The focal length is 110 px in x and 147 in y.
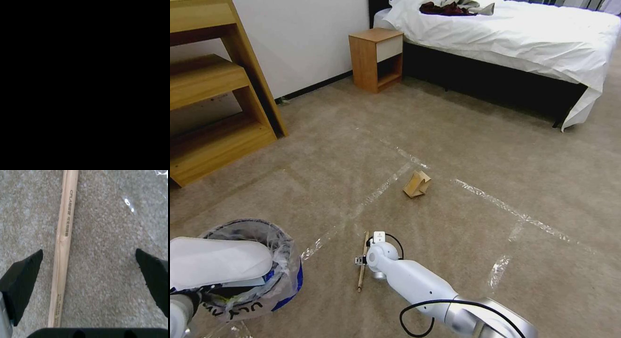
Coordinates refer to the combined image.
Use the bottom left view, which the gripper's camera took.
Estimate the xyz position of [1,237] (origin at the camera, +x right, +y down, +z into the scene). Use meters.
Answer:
(-0.108, -0.016, 0.145)

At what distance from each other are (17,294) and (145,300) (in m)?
0.121

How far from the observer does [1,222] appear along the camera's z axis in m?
0.144

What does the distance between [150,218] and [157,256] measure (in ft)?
0.097

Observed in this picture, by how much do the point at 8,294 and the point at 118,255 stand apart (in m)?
0.102

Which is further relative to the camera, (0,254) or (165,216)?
(0,254)

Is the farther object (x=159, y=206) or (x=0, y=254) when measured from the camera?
(x=0, y=254)

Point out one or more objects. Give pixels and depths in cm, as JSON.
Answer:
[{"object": "stick", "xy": [63, 240], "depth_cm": 11.9}]

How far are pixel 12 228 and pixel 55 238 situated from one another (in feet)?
0.195

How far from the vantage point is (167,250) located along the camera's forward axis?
115mm

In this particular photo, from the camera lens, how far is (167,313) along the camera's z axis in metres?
0.083

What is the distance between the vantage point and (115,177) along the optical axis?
11.9 cm

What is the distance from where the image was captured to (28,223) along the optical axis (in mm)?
137

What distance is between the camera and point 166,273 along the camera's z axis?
8.3 centimetres

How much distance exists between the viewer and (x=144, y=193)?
115 mm

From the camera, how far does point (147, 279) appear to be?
0.102m

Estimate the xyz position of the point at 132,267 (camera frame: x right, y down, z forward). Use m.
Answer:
(0.051, 0.011, 0.122)
